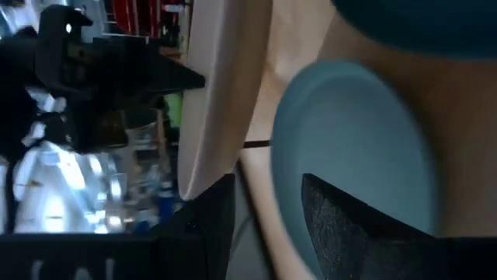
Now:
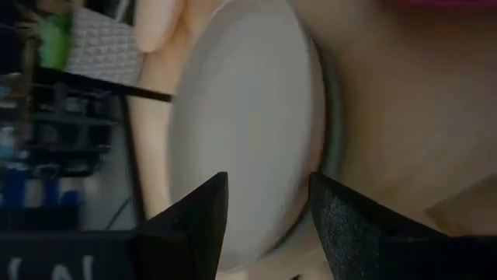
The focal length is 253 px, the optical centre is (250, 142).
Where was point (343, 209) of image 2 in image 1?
on the gripper
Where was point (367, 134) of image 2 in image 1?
[480, 172]
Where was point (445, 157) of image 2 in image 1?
out of view
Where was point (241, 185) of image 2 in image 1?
hidden
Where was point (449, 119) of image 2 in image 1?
out of view
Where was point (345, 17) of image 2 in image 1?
hidden
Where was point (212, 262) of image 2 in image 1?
on the gripper
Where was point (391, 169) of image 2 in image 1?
out of view
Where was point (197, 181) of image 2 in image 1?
hidden
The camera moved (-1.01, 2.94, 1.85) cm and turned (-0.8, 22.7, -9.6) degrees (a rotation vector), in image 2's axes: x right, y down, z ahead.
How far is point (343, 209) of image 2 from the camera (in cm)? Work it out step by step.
Same point in image 1: it moves with the camera, so can't triangulate
Depth by eye: about 7.6 cm
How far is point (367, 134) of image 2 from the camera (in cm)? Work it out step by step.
Same point in image 1: (480, 172)
Lens distortion: small
Without the rotation = (480, 172) rotated by (0.8, -22.7, 9.6) degrees = (334, 185)
Shift in y = 185 - 134 = 51 px
Pixels from centre = 185 - 142 = 43 px
Depth = (focal length * move down - pixels from centre * move ahead) / shift = (253 * 2.94 - 43 * 1.85) / 51 = (743.82 - 79.55) / 51 = 664.27 / 51 = 13.0 cm
